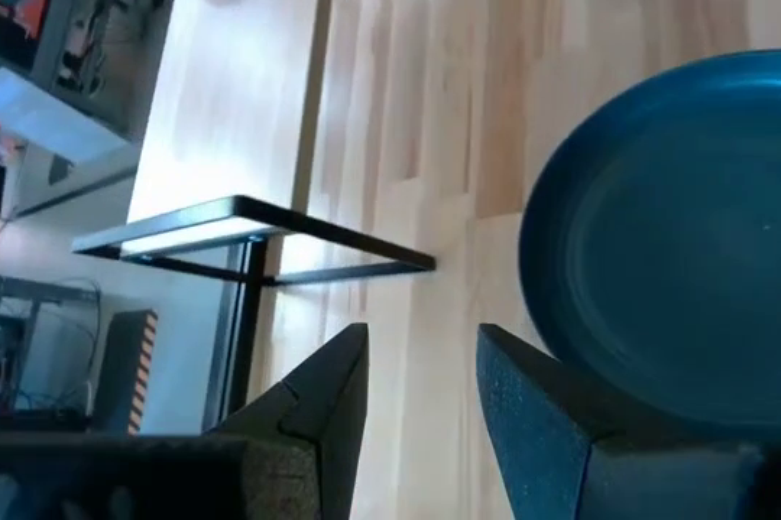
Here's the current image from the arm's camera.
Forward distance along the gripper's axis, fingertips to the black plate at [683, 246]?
14.8 cm.
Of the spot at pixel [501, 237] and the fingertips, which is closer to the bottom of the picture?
The fingertips.
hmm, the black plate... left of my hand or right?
Right.
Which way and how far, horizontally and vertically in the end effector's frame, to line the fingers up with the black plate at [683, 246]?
15.3 cm to the right, 2.3 cm down.
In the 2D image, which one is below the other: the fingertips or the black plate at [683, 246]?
The fingertips.
